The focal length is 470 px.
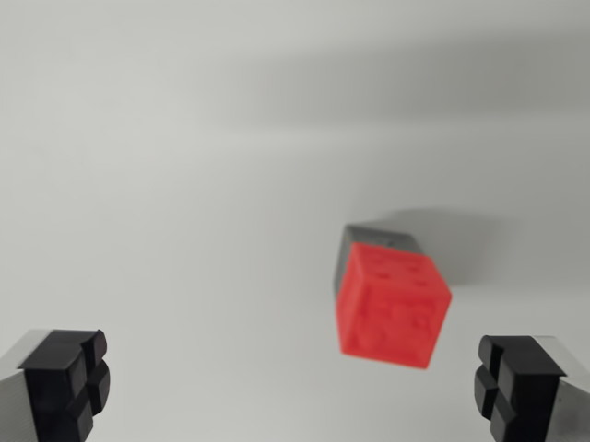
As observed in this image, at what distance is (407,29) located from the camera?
1.070 ft

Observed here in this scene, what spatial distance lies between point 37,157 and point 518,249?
0.381 metres

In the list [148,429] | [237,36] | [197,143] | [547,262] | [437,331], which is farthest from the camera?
[148,429]

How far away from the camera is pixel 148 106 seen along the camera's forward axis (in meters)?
0.345

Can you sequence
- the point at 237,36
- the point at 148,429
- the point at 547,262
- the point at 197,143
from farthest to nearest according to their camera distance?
the point at 148,429
the point at 547,262
the point at 197,143
the point at 237,36

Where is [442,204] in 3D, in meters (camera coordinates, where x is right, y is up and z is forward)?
(0.109, 0.014, 0.365)

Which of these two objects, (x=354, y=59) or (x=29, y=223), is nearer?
(x=354, y=59)

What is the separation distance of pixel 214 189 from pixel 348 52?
142 millimetres

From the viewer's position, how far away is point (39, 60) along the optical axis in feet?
1.104

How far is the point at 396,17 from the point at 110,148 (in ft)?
0.752

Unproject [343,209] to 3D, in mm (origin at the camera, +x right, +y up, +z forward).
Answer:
(32, 10, 367)

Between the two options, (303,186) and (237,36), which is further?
(303,186)

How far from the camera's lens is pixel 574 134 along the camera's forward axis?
34.7 cm

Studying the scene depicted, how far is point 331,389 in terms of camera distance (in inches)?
16.46

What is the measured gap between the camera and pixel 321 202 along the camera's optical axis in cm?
36.5

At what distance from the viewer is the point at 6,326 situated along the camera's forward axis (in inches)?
15.88

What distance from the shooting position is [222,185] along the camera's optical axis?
14.27 inches

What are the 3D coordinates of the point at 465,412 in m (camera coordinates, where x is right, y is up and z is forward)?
(0.147, -0.172, 0.424)

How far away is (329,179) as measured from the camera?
1.180ft

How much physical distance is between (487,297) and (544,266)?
0.051m

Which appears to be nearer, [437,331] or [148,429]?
[437,331]

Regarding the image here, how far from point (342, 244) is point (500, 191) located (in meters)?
0.127

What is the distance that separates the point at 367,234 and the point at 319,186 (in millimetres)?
52
